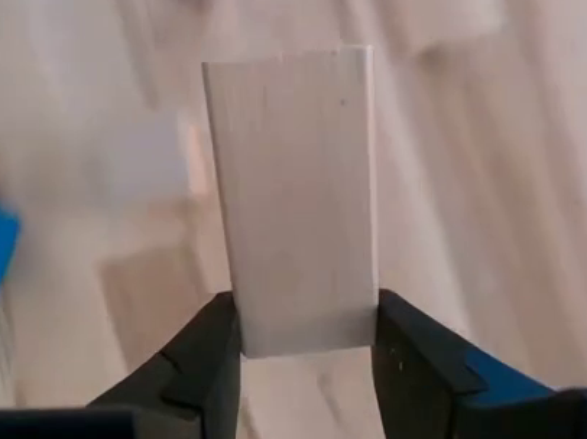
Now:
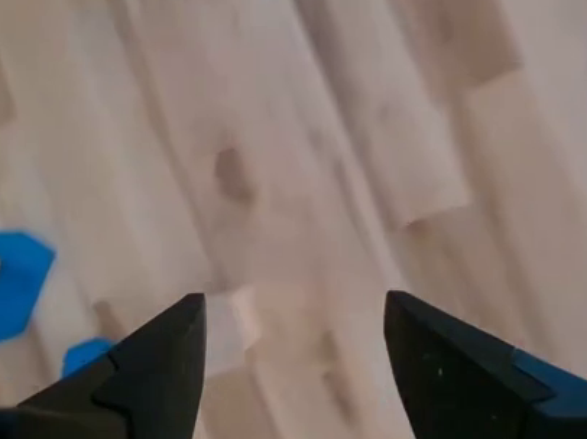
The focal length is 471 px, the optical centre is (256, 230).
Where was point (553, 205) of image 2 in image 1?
out of view
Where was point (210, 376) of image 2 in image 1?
[127, 252]
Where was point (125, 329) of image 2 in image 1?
[4, 184]
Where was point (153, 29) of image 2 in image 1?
out of view
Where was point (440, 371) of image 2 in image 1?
on the gripper
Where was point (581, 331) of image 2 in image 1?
out of view
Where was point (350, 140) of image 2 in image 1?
out of view
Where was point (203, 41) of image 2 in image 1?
out of view
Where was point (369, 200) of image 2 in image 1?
[372, 13]
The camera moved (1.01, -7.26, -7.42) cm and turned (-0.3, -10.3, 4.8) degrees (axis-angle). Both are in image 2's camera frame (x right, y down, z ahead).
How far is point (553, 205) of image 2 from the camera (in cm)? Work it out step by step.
In image 1: out of view, so can't triangulate
Estimated depth ≈ 21.9 cm
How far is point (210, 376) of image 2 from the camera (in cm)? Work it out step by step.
In image 1: (127, 252)
Lens distortion: small
Corrected for the turn = (127, 252) rotated by (0.3, 10.3, -4.8) degrees = (217, 256)
Parallax in y = 256 - 376 = -120 px
Pixels from centre = 256 - 230 = 26 px
Depth = (focal length · move down - pixels from centre · move ahead) / parallax = (471 · (-7.26) - 26 · (-7.42)) / (-120) = (-3419.46 - (-192.92)) / (-120) = -3226.54 / (-120) = 26.9 cm
